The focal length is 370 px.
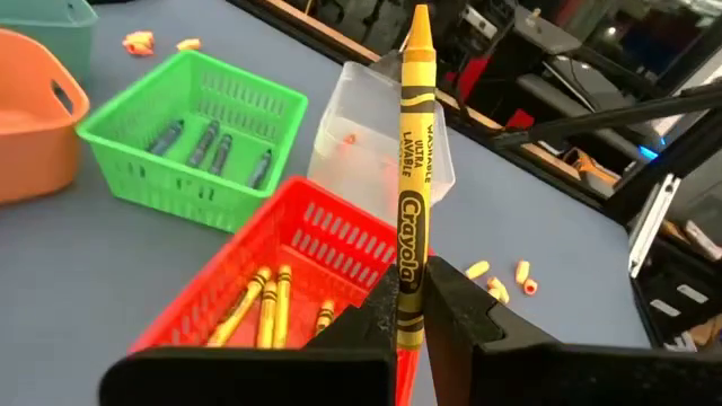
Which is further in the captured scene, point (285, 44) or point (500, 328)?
point (285, 44)

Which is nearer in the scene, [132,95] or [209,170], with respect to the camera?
[132,95]

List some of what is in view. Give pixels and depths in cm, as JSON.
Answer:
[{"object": "red bin", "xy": [296, 262], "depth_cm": 26.5}, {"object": "yellow crayon", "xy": [412, 193], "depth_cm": 9.3}]

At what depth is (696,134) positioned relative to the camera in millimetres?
482

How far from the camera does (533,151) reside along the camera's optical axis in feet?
1.962

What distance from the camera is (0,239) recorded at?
199 mm

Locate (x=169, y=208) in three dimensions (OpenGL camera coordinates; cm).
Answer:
(-13.1, -0.1, -24.4)

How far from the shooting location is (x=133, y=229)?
0.771 feet

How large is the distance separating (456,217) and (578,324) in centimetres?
15.7

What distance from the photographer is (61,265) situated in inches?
7.97

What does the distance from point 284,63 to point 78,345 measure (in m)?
0.409

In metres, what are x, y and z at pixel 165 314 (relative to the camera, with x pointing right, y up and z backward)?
(-0.082, -0.044, -0.149)

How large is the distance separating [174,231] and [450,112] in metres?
0.459

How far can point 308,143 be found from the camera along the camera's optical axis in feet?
1.263

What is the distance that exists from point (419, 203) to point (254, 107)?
0.285 m

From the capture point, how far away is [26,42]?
0.229 m

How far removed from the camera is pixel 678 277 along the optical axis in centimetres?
57.9

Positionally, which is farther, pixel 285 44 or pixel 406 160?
pixel 285 44
